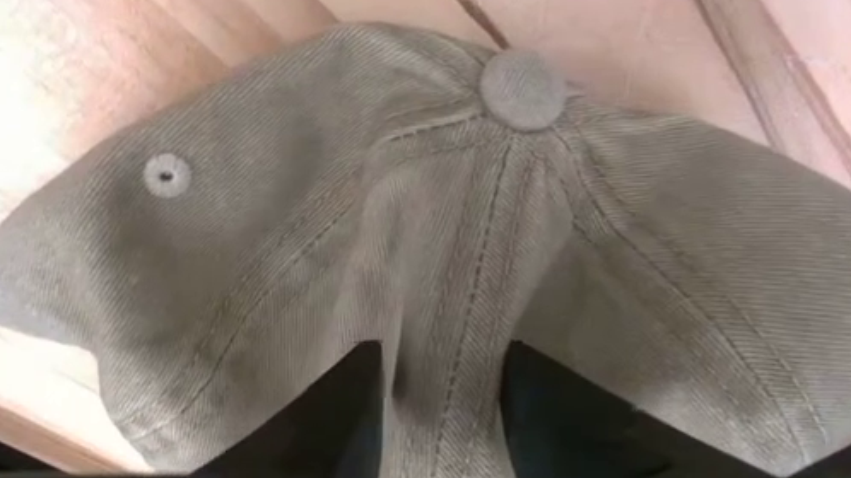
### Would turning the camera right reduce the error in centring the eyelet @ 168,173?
no

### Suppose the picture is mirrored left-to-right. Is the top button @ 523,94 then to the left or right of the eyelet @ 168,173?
left

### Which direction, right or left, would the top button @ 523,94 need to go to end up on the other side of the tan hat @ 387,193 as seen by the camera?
left

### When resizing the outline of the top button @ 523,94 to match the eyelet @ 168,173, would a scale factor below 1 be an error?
no

